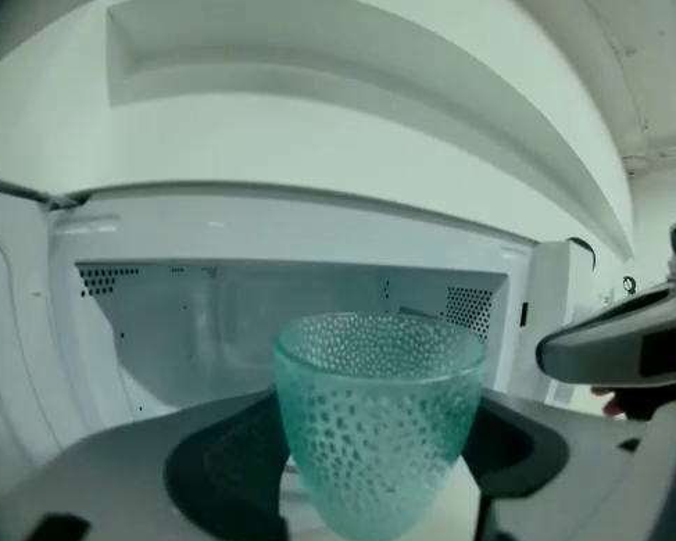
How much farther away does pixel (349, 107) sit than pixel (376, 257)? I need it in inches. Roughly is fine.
11 inches

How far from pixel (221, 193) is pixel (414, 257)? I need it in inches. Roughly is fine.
4 inches

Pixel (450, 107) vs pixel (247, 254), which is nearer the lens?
pixel (247, 254)

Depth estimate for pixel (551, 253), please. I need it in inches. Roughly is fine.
5 inches

